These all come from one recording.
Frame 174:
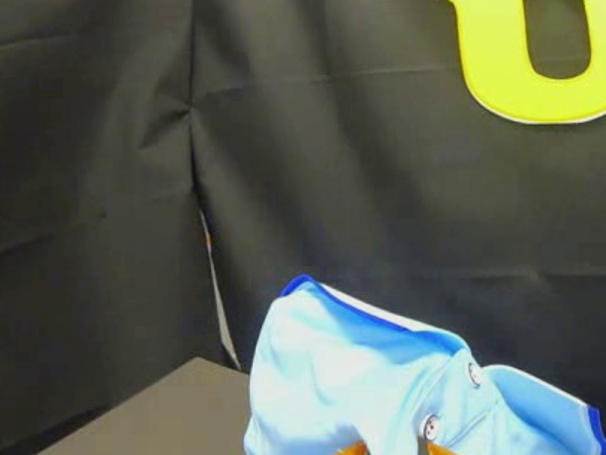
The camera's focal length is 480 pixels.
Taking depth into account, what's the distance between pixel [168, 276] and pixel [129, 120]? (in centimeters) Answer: 35 centimetres
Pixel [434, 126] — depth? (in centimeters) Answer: 75 centimetres
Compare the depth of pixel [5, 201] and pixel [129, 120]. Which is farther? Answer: pixel [129, 120]
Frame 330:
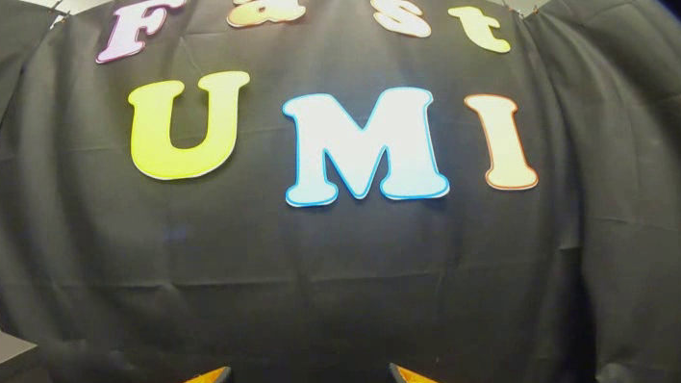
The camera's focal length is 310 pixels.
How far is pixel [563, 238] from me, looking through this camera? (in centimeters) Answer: 64 centimetres
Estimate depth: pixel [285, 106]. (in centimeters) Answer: 69 centimetres
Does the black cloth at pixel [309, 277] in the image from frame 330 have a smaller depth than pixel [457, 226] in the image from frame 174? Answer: yep
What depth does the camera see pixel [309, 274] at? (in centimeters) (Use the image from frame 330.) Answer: 64 centimetres
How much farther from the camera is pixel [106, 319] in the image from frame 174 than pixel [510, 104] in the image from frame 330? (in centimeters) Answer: 12 centimetres
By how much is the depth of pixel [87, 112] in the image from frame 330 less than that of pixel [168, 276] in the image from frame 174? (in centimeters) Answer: 31 centimetres
